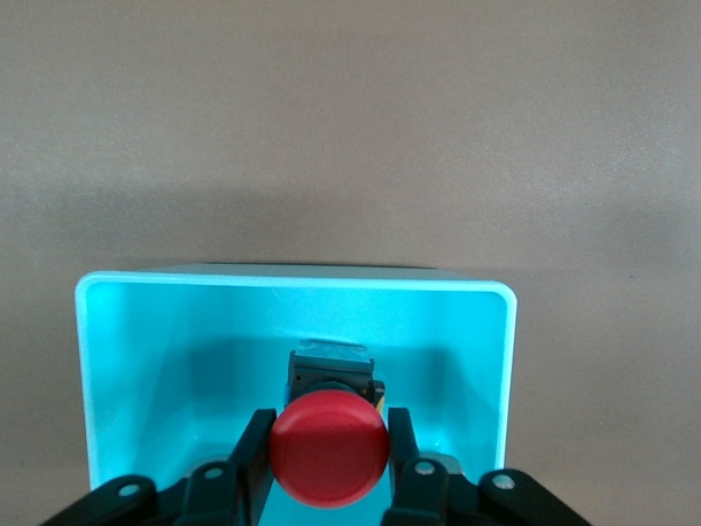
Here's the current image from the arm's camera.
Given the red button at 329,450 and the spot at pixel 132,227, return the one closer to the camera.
The red button at 329,450 is closer to the camera.
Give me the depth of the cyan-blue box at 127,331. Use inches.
Looks like 6.6 inches.
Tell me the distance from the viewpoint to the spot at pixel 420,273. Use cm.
Roughly 17.6 centimetres.
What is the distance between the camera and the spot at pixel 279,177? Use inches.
Roughly 8.2 inches.
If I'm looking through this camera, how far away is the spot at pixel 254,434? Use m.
Maybe 0.141 metres.
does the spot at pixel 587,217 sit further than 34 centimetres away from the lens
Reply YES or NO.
NO
